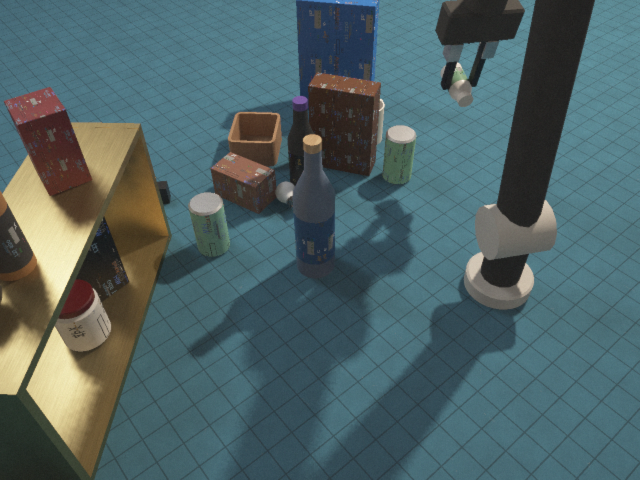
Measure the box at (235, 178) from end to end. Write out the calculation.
Real size ≈ 14.9 cm
Opposite edges: (212, 168), (275, 196)
Apparent size = √((275 - 212)² + (196 - 168)²) = 69 px
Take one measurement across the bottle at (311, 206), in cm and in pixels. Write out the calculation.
Real size ≈ 7.2 cm
Opposite edges: (293, 206), (334, 206)
Apparent size = 334 - 293 = 41 px
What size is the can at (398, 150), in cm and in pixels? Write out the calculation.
Real size ≈ 13.2 cm
Opposite edges: (396, 184), (401, 125)
Apparent size = √((401 - 396)² + (184 - 125)²) = 59 px
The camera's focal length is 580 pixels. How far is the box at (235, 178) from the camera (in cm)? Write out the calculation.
Depth = focal length × real size / apparent size = 580 × 14.9 / 69 = 125.2 cm
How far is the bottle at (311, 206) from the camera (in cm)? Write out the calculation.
Depth = focal length × real size / apparent size = 580 × 7.2 / 41 = 101.9 cm
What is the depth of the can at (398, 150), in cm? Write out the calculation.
Depth = focal length × real size / apparent size = 580 × 13.2 / 59 = 129.8 cm
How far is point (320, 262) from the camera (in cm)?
109.4
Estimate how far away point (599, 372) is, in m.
0.971
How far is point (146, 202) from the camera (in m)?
1.127
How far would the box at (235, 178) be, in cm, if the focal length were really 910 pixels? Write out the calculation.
Depth = focal length × real size / apparent size = 910 × 14.9 / 69 = 196.5 cm
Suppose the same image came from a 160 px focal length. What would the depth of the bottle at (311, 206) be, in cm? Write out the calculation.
Depth = focal length × real size / apparent size = 160 × 7.2 / 41 = 28.1 cm
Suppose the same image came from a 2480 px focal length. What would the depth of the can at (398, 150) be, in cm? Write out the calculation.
Depth = focal length × real size / apparent size = 2480 × 13.2 / 59 = 554.8 cm
